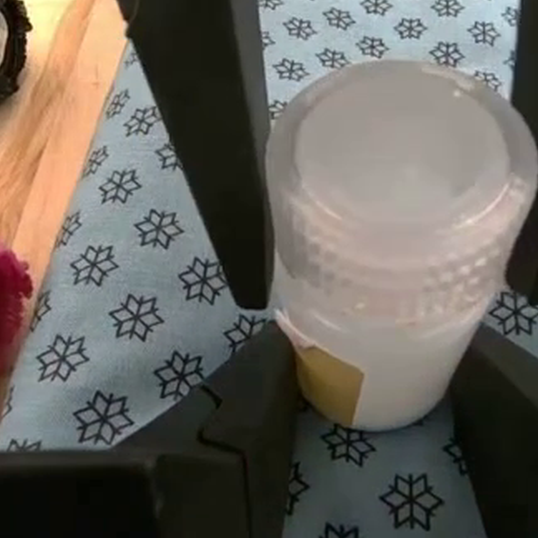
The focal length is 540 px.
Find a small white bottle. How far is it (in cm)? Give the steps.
Location: (397, 246)
Opposite edges: (274, 244), (513, 244)
Span in pixels = 513 − 274 = 239 px
Real span ≈ 3.0 cm
Depth = focal length × real span / span in pixels = 540 × 3.0 / 239 = 6.8 cm
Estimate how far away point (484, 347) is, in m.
0.089
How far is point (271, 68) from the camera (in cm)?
14.1
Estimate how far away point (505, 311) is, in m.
0.109
